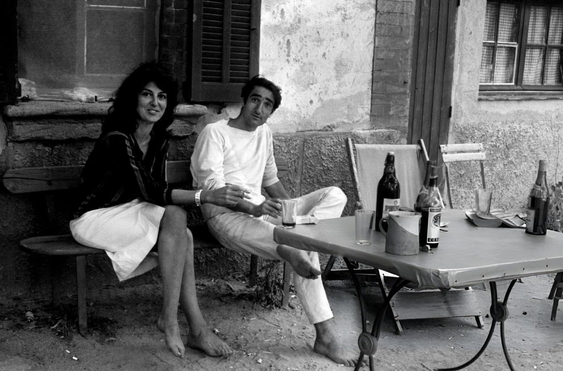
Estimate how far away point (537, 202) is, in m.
3.03
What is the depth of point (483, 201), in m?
3.29
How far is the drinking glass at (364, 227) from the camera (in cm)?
276.4
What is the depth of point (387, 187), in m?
3.02
